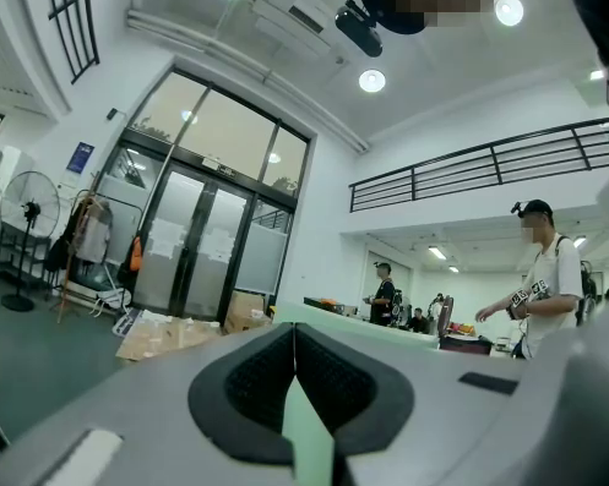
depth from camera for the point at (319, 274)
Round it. About 3.7m
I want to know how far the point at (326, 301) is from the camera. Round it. About 2.9m
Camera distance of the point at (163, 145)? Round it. About 2.2m
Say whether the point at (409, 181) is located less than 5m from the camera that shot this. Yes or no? Yes
